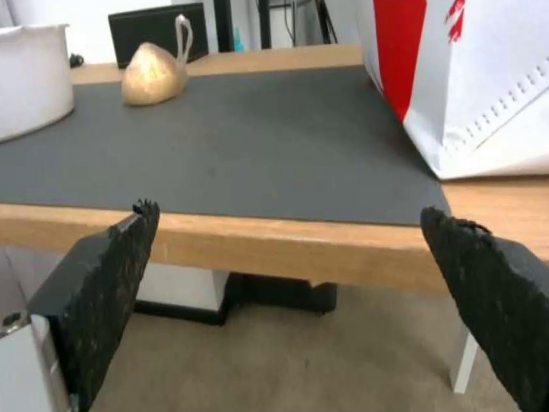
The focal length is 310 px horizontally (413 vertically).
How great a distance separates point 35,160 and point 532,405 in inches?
16.30

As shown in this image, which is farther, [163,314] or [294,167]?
[163,314]

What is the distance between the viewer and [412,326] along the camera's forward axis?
1150 mm

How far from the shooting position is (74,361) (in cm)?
7.1

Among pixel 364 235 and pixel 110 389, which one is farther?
pixel 110 389

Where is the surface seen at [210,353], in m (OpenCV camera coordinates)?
(-0.234, 0.403, 1.121)

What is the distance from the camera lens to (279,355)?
1097 millimetres

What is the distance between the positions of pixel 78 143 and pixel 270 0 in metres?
1.644

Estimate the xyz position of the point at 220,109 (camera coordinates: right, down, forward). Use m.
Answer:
(-0.070, -0.093, 0.403)

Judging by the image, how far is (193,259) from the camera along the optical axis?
0.219 metres

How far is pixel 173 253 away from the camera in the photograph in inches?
8.74

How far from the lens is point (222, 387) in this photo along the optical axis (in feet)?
3.345

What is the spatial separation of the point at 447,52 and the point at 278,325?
108.1cm

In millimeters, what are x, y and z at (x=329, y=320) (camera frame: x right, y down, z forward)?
(207, 328, 1194)

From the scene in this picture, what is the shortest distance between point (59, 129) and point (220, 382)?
82.5 cm

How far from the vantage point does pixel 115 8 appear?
34.11 inches

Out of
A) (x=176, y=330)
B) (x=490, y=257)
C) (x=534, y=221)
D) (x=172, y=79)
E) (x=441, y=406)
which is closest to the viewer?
(x=490, y=257)

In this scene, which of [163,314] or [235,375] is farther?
[163,314]

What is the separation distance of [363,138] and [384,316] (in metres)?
1.027

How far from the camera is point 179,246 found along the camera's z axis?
218mm

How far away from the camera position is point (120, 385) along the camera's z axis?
1.046m

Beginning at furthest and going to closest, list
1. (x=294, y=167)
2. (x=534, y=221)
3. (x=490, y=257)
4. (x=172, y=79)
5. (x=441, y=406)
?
(x=441, y=406) → (x=172, y=79) → (x=294, y=167) → (x=534, y=221) → (x=490, y=257)

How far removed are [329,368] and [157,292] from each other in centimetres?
71.5
